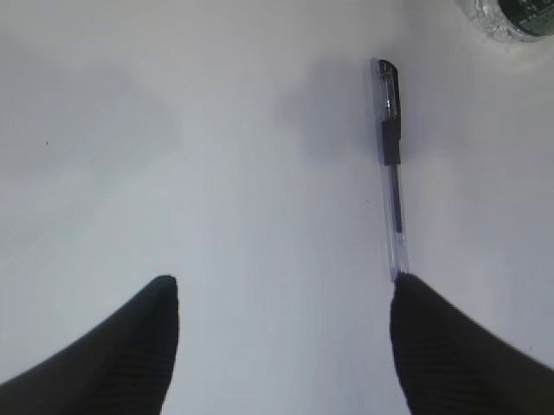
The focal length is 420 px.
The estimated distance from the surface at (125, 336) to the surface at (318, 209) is 8.2 inches.
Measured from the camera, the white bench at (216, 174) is 10.9 inches away.
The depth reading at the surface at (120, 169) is 10.7 inches.
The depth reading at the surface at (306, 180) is 11.1 inches.
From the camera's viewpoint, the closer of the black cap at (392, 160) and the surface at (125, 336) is the surface at (125, 336).
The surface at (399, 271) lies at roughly 11.5 inches from the camera.
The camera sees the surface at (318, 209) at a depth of 11.2 inches.
